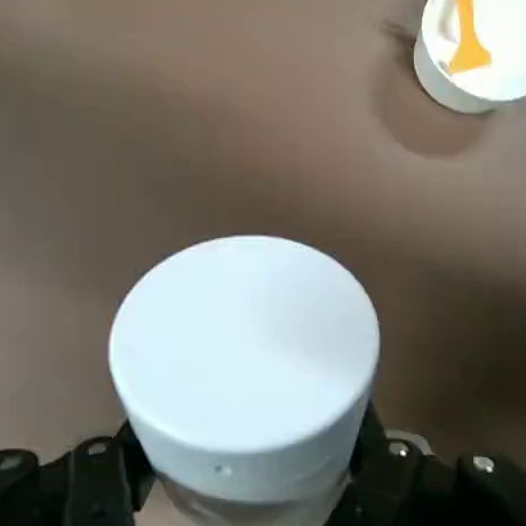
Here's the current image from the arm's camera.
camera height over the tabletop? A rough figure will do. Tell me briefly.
The camera is at 35 centimeters.
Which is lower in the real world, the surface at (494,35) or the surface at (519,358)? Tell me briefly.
The surface at (519,358) is lower.
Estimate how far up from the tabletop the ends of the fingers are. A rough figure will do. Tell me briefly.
I'd estimate 19 centimeters.
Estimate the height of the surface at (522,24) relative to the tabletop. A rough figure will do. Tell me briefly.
It's 4 centimeters up.
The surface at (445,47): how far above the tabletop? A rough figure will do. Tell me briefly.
Its height is 2 centimeters.
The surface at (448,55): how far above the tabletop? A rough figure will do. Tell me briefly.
Its height is 2 centimeters.
